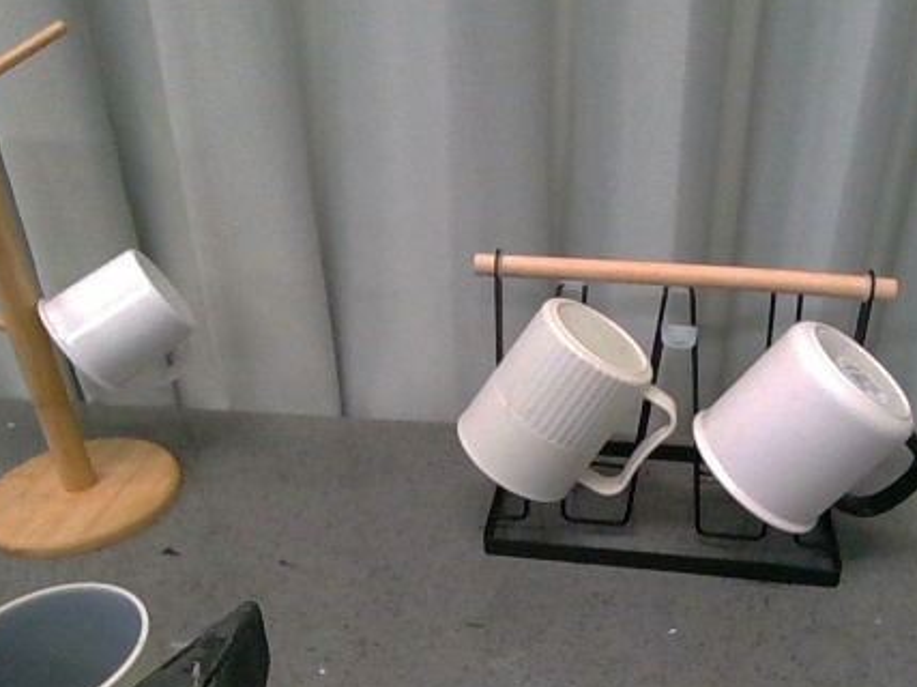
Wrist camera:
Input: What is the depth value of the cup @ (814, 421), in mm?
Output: About 443 mm from the camera.
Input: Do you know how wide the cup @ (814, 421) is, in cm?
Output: I'd estimate 10.9 cm.
